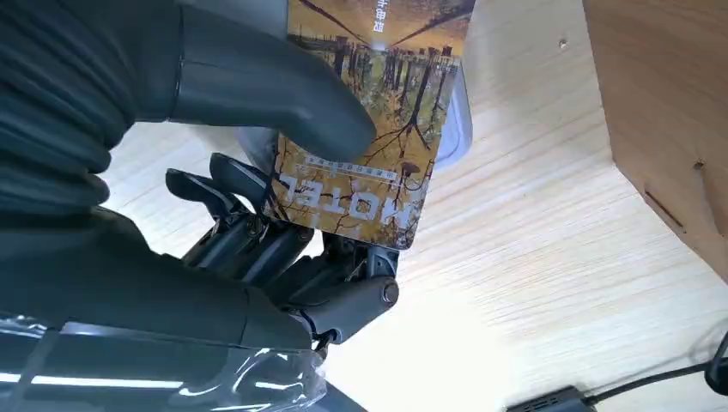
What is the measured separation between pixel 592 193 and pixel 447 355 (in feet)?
0.568

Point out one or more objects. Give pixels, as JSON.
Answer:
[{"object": "card", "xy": [397, 142]}]

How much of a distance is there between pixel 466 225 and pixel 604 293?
126 mm

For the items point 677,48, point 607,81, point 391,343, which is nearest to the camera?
point 677,48

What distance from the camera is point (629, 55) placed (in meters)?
0.123

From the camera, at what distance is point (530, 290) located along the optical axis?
9.78 inches

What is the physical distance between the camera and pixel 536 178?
0.189 metres

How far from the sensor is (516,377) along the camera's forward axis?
329mm

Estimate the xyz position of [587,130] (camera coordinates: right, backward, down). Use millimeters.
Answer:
(104, -172, -37)

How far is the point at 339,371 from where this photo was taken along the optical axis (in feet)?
1.015

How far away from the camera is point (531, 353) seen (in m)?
0.302

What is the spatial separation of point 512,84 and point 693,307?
242 millimetres

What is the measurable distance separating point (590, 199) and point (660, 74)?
0.101 metres

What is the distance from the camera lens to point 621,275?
241 millimetres

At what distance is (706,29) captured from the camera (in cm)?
8.5

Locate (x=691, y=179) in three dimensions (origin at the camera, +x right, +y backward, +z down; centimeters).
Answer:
(10.6, -11.9, -0.9)

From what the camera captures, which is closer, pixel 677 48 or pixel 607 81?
pixel 677 48

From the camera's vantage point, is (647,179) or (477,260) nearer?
(647,179)
